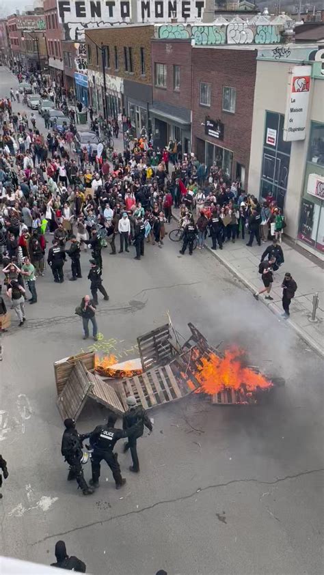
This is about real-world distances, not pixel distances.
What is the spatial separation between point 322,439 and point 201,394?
236 cm

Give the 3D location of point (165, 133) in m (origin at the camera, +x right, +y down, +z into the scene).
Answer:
(0.25, -10.07, 30.00)

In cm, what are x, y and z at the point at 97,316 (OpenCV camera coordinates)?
(-173, 78, 1230)

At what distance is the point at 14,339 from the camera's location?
37.2ft

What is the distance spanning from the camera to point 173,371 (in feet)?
31.2

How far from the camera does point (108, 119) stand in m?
39.2

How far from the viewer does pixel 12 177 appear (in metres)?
21.6

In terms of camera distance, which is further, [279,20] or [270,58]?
[279,20]

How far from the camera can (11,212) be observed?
15.7 metres

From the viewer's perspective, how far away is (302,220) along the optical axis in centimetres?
1619

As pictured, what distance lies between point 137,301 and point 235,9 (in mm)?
52644

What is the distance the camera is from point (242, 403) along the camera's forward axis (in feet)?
29.1

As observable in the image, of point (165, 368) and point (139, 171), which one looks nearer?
point (165, 368)

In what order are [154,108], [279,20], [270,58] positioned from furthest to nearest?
[154,108] → [279,20] → [270,58]

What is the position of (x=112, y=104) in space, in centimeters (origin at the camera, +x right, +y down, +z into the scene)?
(-433, -1603, 4009)

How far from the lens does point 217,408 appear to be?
8.93m

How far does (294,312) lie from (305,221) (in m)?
4.95

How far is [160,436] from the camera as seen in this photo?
8.39 meters

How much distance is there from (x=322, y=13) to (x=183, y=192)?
27.0 metres

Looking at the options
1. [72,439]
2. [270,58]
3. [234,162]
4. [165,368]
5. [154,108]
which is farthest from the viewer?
[154,108]

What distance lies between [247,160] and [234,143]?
1.36 metres

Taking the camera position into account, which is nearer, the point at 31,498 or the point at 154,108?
the point at 31,498

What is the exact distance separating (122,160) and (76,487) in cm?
2025
